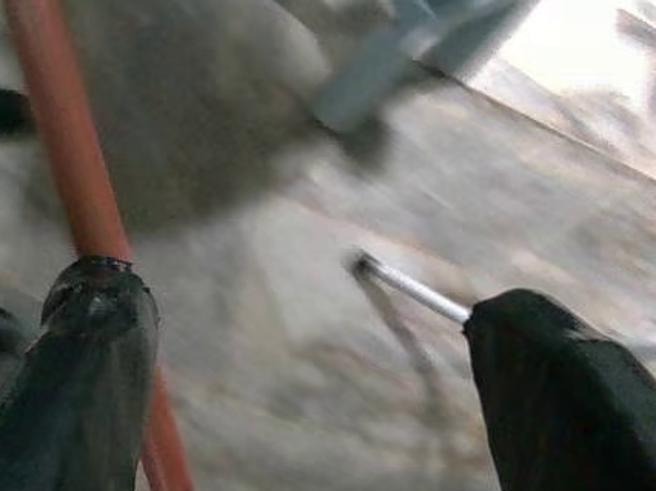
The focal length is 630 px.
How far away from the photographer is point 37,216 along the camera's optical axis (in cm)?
77.3

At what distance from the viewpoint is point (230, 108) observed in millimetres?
903

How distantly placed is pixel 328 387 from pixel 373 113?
1.366 feet

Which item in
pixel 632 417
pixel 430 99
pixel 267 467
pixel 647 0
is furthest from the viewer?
pixel 647 0

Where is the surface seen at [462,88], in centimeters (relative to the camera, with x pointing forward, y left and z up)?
(104.7, -21.1, 24.8)

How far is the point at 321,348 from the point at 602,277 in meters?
0.516

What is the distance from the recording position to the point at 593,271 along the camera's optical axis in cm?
108.6

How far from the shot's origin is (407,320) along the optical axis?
36.89 inches

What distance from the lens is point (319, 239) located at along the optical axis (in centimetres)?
90.9

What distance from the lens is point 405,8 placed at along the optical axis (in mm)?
740

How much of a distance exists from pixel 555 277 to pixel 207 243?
569 mm

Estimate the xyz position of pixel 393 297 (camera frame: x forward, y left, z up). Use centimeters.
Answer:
(93.4, -9.3, -7.8)

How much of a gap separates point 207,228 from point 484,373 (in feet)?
2.562

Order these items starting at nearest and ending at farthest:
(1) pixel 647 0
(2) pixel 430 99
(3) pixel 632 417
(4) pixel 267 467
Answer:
(3) pixel 632 417 < (4) pixel 267 467 < (2) pixel 430 99 < (1) pixel 647 0

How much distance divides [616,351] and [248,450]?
801 mm

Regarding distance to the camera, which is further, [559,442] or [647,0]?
[647,0]

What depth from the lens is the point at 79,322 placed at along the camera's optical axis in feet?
0.242

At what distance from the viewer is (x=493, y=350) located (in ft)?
0.309

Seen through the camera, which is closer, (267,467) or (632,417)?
(632,417)

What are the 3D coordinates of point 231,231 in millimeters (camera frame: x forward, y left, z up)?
(866, 135, 18)

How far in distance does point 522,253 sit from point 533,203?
0.086 metres

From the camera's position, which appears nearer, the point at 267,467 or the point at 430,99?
the point at 267,467

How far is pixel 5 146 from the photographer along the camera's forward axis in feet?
2.531
